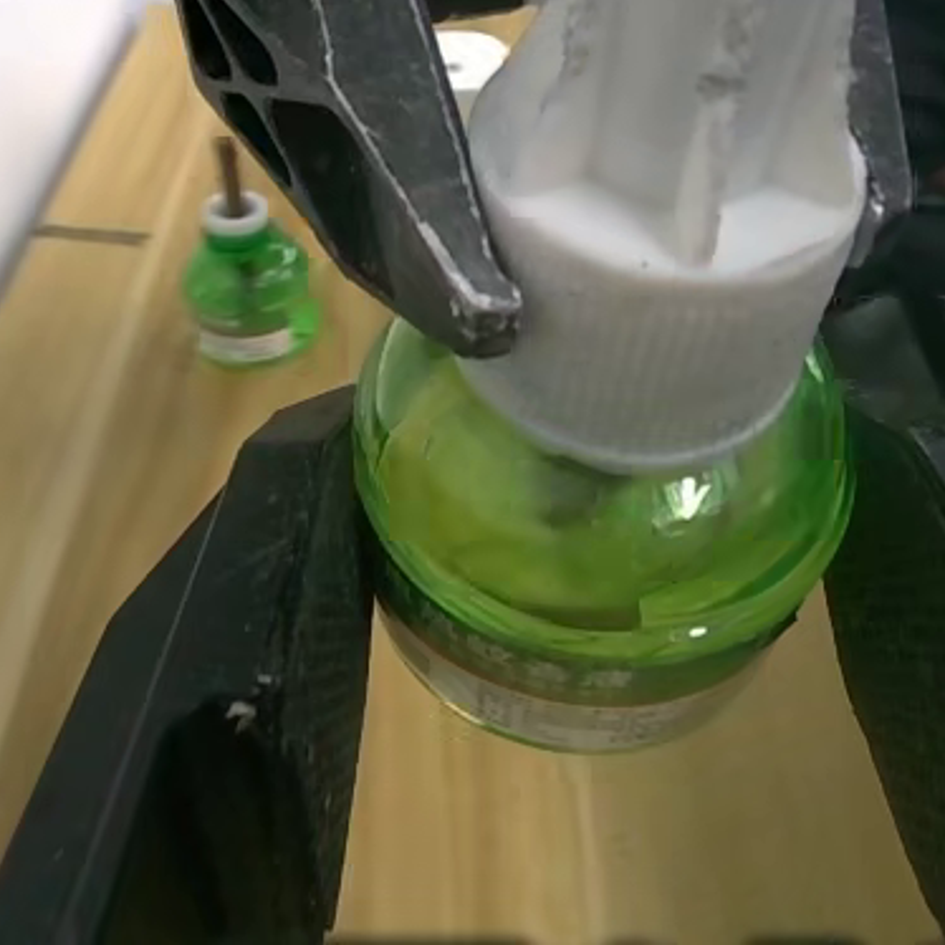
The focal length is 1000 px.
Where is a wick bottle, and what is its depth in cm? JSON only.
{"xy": [241, 281], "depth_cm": 31.7}
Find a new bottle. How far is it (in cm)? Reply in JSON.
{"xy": [592, 554], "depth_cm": 6.9}
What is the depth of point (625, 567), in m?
0.069
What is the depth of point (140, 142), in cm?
42.7
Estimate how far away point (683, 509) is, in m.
0.069
